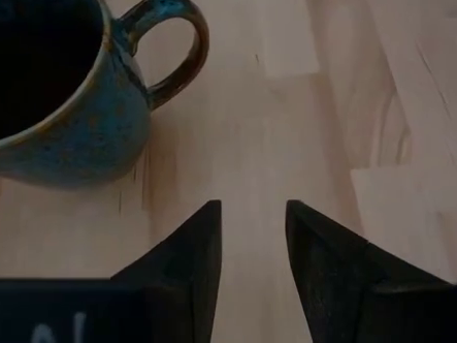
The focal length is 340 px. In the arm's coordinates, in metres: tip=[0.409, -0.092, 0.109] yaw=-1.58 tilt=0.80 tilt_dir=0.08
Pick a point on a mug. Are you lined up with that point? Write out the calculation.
Mug: pixel (25, 98)
Where the gripper would land if lowered vertically: (261, 266)
Offset right in the image ≈ -0.129 m
Offset up in the image ≈ 0.082 m
Image right, in the arm's axes = (cos(yaw), sin(yaw)) = (cos(-1.58), sin(-1.58)) = (-0.009, -1.000)
Image up, in the arm's axes = (-sin(yaw), cos(yaw)) = (1.000, -0.009)
Move = offset right * image right + offset up * image up = -0.129 * (-0.009, -1.000) + 0.082 * (1.000, -0.009) = (0.083, 0.128) m
Target = tip + move = (0.409, -0.092) + (0.083, 0.128) = (0.492, 0.036) m
Length of the move = sqrt(0.083^2 + 0.128^2) = 0.153 m
Lined up (within 0.02 m)? 0.153 >= 0.02, so no
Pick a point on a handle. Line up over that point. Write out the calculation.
Handle: pixel (165, 6)
Where the gripper would land if lowered vertically: (261, 266)
Offset right in the image ≈ -0.040 m
Offset up in the image ≈ 0.103 m
Image right, in the arm's axes = (cos(yaw), sin(yaw)) = (cos(-1.58), sin(-1.58)) = (-0.009, -1.000)
Image up, in the arm's axes = (-sin(yaw), cos(yaw)) = (1.000, -0.009)
Move = offset right * image right + offset up * image up = -0.040 * (-0.009, -1.000) + 0.103 * (1.000, -0.009) = (0.103, 0.039) m
Target = tip + move = (0.409, -0.092) + (0.103, 0.039) = (0.512, -0.053) m
Length of the move = sqrt(0.103^2 + 0.039^2) = 0.110 m
Already lined up (within 0.02 m)? 0.110 >= 0.02, so no
